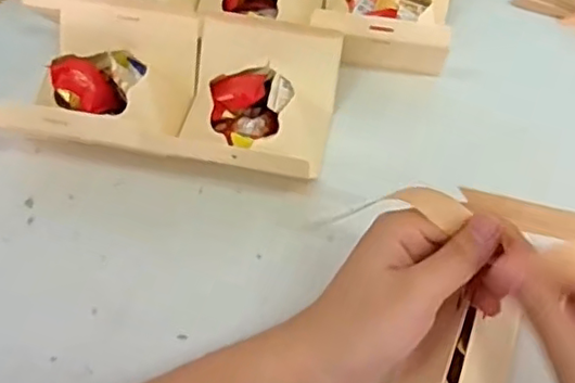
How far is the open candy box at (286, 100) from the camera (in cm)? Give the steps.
Edge pixels: (275, 22), (247, 169)
Real span ≈ 12.9 cm
Span in the image = √((275 − 247)² + (169 − 22)²) = 150 px
Focal length ≈ 670 px
Depth = focal length × real span ÷ span in the image = 670 × 12.9 ÷ 150 = 57.6 cm
